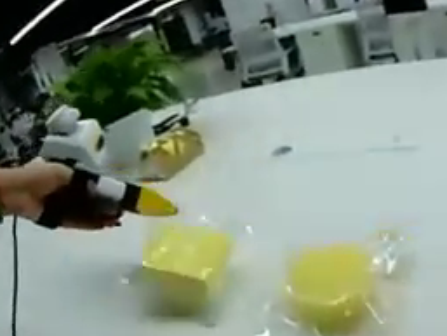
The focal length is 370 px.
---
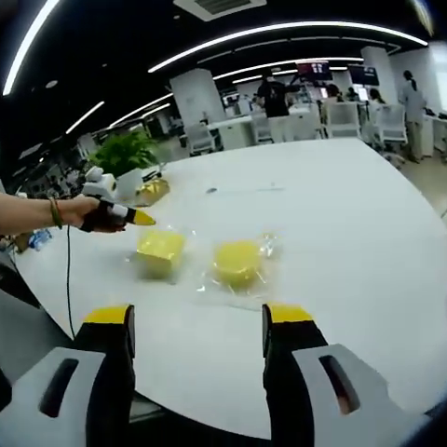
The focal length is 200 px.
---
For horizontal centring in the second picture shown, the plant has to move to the right.
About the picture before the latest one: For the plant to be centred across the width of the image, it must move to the right.
